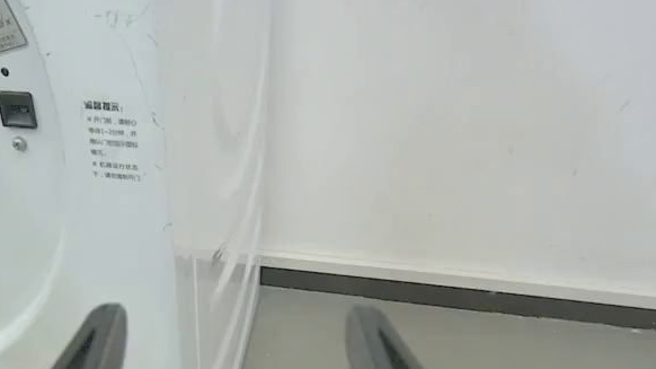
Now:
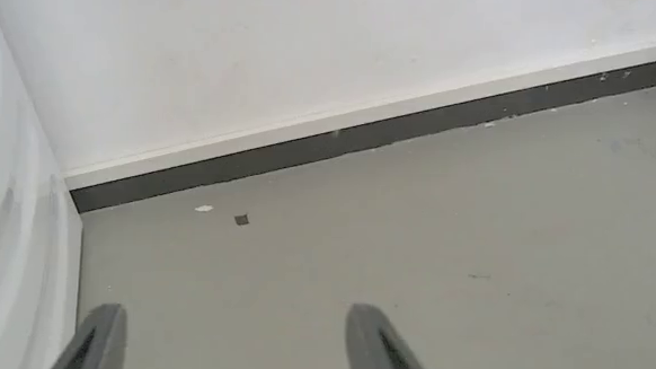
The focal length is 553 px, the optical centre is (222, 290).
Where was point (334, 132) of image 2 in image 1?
[490, 292]
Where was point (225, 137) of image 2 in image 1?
[399, 266]
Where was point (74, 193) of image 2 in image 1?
[263, 269]
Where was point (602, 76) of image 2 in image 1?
out of view
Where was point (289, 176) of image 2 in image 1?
[440, 314]
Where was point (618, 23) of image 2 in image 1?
out of view
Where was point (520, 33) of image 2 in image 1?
out of view
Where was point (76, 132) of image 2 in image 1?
[282, 225]
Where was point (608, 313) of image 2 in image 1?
out of view
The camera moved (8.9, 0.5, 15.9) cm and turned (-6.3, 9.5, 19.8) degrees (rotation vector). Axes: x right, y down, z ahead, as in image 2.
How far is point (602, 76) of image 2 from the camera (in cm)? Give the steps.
Same point in image 1: out of view, so can't triangulate
Depth by eye ≈ 78.9 cm
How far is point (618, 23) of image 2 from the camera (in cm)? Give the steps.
Same point in image 1: out of view, so can't triangulate
Depth by eye ≈ 74.9 cm
